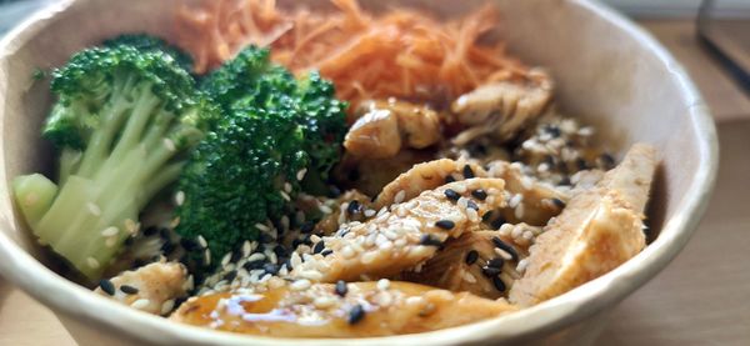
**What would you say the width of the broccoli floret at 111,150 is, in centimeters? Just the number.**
3.3

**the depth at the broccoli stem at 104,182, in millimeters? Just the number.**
260

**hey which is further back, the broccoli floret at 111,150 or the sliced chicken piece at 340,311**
broccoli floret

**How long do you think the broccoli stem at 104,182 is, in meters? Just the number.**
0.043

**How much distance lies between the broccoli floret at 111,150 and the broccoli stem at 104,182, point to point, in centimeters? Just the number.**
1.0

